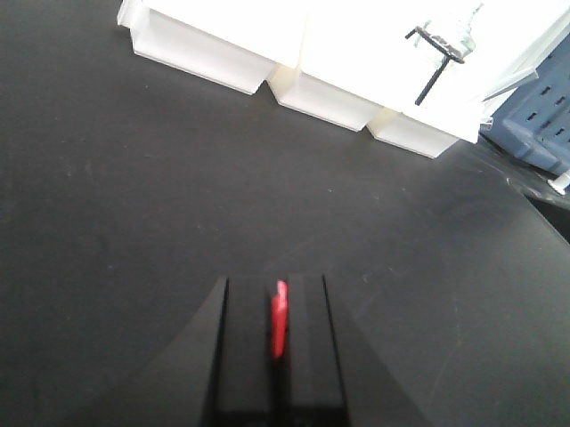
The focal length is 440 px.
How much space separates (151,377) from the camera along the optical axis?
0.07 meters

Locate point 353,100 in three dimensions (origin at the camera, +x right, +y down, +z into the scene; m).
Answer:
(0.087, -0.104, 0.492)

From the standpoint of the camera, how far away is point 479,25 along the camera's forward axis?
30.02 inches

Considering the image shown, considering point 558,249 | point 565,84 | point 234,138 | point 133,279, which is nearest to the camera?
point 133,279

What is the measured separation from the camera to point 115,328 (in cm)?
20.4

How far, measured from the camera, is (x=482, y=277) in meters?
0.45

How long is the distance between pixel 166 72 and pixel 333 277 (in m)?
0.23

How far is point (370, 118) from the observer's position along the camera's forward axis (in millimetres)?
524

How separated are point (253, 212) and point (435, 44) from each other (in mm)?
365

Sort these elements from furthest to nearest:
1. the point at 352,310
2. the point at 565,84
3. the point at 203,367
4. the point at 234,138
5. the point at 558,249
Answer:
the point at 565,84 > the point at 558,249 > the point at 234,138 > the point at 352,310 > the point at 203,367

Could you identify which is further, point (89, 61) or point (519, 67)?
point (519, 67)

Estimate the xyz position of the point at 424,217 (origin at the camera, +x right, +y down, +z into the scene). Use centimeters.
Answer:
(16.1, 2.5, 47.7)

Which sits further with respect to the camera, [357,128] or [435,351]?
[357,128]

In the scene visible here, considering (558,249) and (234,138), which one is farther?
(558,249)

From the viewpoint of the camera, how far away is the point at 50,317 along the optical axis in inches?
7.56

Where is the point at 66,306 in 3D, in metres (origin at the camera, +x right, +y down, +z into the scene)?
(-0.094, 0.051, 0.199)

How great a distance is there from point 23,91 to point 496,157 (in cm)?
80.9

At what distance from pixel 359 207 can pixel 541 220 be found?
44.9cm

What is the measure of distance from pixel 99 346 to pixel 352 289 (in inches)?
7.22

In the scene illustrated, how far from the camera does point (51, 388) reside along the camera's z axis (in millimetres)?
172

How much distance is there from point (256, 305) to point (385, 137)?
1.636 feet

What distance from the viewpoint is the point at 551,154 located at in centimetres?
93.4

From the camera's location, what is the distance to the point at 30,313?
0.19 m
